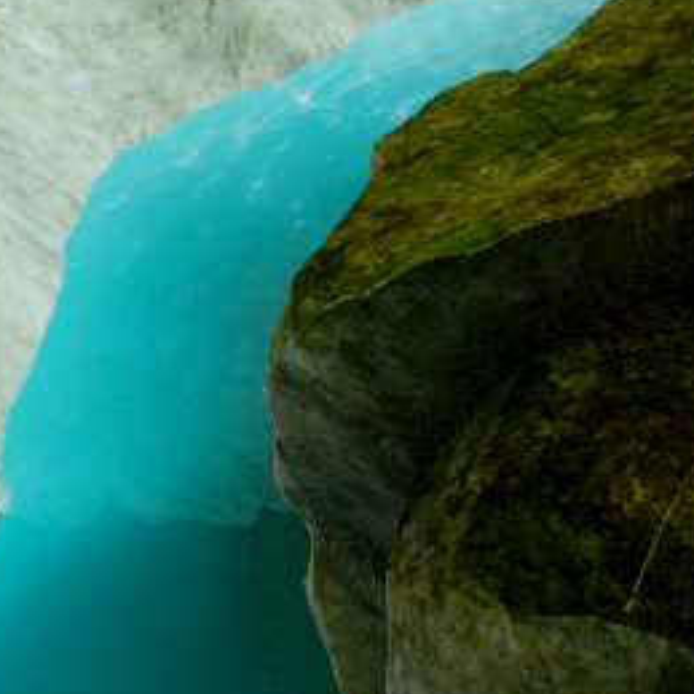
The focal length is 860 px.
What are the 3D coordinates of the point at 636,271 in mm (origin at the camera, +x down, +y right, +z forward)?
(-444, 1555, 4717)

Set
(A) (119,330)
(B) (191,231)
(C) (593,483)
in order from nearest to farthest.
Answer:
(C) (593,483) < (A) (119,330) < (B) (191,231)

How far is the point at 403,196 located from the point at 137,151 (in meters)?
21.9

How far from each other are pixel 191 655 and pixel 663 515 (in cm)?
1317

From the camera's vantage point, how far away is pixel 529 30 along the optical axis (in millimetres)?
32207

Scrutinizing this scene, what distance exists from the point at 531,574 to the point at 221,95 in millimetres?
25413

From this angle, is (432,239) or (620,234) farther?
(432,239)

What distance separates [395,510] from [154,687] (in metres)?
10.2

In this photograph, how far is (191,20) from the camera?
28.1 meters

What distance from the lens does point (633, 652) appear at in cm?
378

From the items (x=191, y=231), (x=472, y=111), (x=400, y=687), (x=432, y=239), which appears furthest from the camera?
(x=191, y=231)

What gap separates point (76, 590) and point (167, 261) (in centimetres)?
1150

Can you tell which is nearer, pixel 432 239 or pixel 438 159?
pixel 432 239

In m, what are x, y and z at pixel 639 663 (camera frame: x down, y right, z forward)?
(1.23, 1.17, 3.77)

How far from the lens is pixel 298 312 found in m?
5.26

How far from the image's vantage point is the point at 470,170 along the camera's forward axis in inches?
231

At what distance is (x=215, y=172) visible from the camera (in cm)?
2694

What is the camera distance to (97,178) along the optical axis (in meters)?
24.6

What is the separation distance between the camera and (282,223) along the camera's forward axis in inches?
1054

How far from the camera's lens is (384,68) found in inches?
1116

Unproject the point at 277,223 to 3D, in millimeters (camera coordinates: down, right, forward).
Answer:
(-4052, -2255, 26709)

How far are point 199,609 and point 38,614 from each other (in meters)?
3.22

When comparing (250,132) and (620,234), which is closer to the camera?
(620,234)
